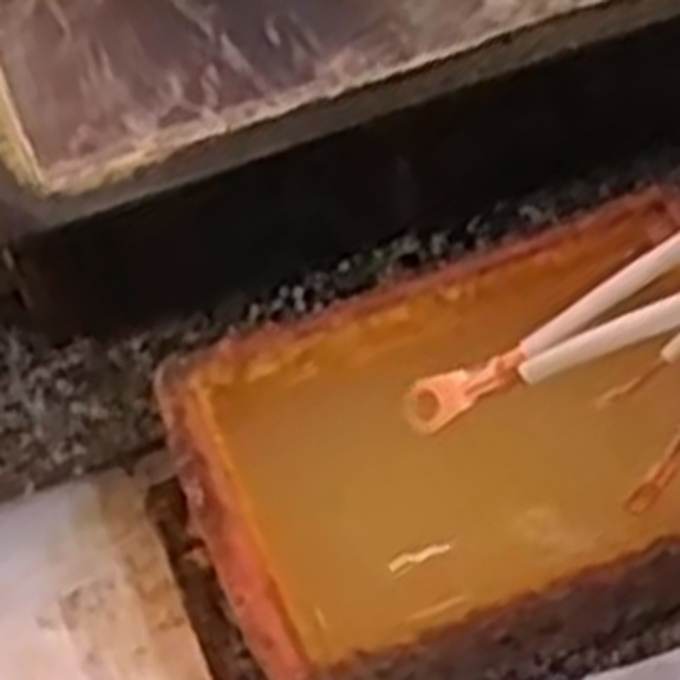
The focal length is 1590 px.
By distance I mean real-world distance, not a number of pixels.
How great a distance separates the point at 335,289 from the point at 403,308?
81 mm

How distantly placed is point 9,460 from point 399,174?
0.586 feet

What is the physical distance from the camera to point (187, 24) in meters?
0.60

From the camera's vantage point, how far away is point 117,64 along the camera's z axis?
0.59 metres

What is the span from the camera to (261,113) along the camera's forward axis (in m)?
0.57

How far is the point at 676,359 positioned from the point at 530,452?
0.06m

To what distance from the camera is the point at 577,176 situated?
647 millimetres

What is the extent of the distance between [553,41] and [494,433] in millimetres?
145

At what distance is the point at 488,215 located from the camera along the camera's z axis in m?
0.64

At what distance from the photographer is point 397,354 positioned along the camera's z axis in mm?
550

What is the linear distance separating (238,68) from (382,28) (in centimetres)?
5.6

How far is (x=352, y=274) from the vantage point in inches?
24.77

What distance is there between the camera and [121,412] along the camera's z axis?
0.60 meters

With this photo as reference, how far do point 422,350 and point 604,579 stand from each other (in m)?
0.11

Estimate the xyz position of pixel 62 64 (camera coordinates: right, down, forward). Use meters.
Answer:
(-0.102, -0.101, 0.592)

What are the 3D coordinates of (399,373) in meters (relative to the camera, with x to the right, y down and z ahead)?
(0.021, 0.012, 0.551)

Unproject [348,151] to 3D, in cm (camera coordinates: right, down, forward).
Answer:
(0.3, -6.7, 57.3)

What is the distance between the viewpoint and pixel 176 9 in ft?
1.99
